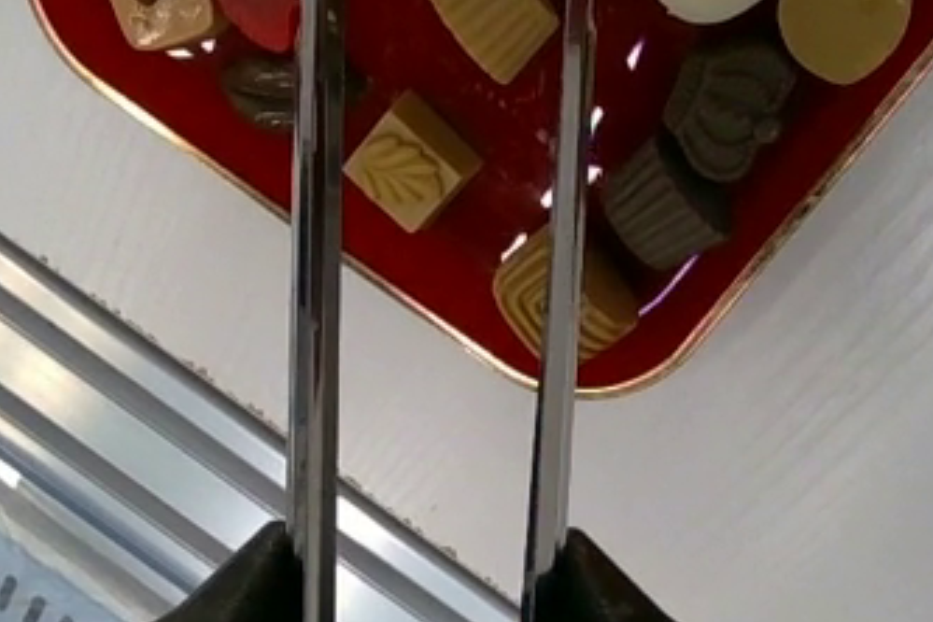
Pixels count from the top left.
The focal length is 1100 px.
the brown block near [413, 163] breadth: 2 cm.
